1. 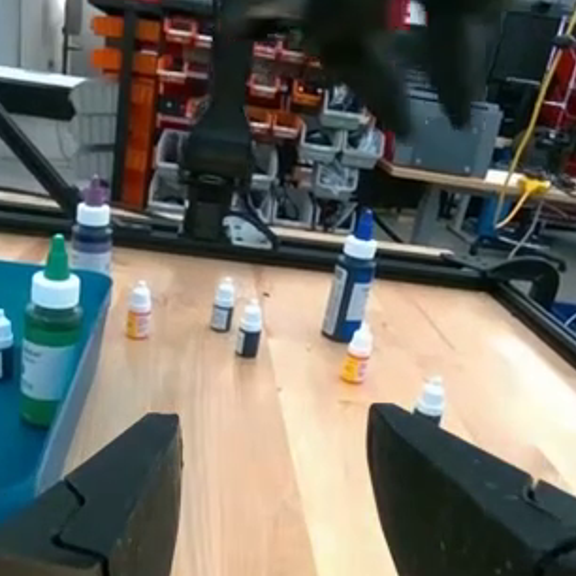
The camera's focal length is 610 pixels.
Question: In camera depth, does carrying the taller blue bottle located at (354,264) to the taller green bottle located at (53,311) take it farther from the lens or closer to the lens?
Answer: closer

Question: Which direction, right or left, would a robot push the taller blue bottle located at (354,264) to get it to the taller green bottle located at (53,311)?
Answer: left

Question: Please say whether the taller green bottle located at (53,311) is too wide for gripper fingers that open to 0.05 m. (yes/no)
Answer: no

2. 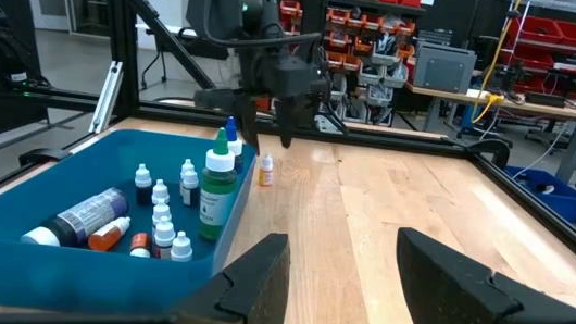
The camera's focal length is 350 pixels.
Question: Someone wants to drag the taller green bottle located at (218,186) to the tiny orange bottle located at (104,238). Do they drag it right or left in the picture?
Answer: left

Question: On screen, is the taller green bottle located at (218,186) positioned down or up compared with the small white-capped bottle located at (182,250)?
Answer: up

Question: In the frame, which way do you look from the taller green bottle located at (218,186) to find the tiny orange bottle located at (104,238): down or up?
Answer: down

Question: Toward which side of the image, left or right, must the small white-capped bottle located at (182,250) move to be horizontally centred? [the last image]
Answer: right

